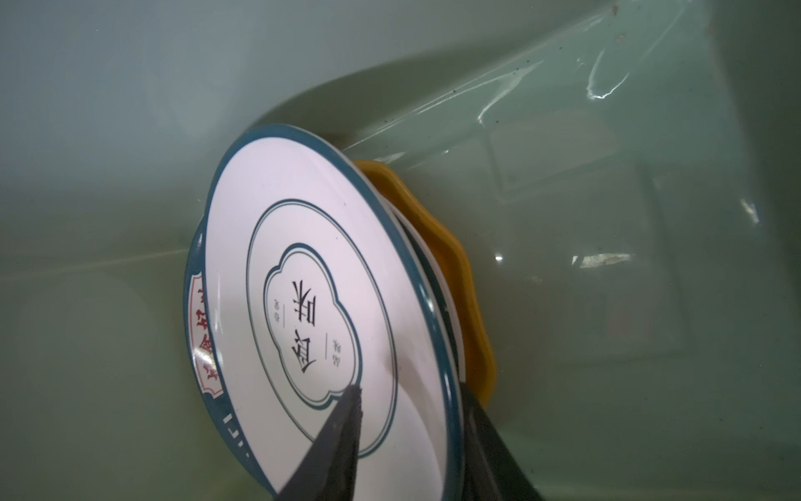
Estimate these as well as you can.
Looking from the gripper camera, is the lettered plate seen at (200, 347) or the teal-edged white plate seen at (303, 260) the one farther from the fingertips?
the lettered plate
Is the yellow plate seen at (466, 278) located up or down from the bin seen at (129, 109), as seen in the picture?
down
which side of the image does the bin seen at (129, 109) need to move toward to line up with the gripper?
right
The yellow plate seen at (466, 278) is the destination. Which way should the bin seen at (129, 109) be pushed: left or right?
right
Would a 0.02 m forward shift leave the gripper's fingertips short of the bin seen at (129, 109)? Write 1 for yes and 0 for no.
1
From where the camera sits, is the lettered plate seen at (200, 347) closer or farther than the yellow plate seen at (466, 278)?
farther
